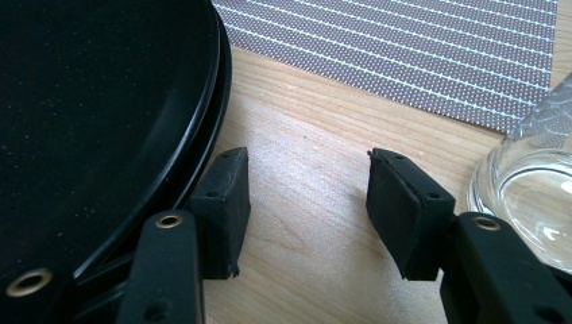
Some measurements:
how far is the point at x=453, y=301 from the point at x=252, y=286 in real life
No need to be exact.
=> 2 inches
Estimate the distance between the camera and the point at x=344, y=265. No need to be exact.
=> 4 inches
what's the real distance the point at x=22, y=23 to the point at x=281, y=76
No need to be exact.
=> 5 inches
